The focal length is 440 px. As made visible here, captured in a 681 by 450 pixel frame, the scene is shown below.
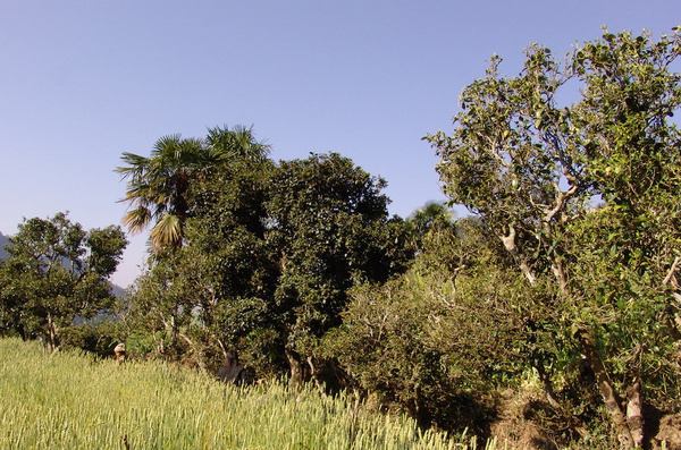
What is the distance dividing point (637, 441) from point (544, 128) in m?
4.93

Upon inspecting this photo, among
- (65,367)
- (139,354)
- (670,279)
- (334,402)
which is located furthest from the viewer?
(139,354)

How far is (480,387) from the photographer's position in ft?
27.8

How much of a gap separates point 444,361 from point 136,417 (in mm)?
4930

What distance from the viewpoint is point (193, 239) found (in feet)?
38.3

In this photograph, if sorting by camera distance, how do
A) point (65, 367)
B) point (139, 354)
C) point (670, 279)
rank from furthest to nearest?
point (139, 354)
point (65, 367)
point (670, 279)

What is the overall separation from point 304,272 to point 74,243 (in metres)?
14.2

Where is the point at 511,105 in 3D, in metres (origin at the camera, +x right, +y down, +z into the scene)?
(2.93, -2.04, 7.56)

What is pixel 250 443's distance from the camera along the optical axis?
4.27m

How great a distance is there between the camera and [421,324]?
25.6 feet

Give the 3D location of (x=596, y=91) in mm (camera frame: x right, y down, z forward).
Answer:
(3820, -1999, 6582)

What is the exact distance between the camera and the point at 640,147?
594 centimetres

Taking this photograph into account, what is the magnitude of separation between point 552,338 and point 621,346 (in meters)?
2.44

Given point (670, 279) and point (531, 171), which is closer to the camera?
point (670, 279)

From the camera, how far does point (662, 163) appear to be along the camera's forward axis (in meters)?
5.50

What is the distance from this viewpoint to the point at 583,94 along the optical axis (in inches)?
271

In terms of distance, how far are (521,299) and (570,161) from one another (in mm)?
2456

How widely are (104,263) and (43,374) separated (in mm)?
11804

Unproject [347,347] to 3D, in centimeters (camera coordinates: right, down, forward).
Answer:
(14, 237, 853)

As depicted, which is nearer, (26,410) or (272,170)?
(26,410)

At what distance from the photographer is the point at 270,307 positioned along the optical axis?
36.2 ft

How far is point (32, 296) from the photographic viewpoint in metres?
17.0

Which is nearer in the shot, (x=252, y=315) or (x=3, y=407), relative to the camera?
(x=3, y=407)
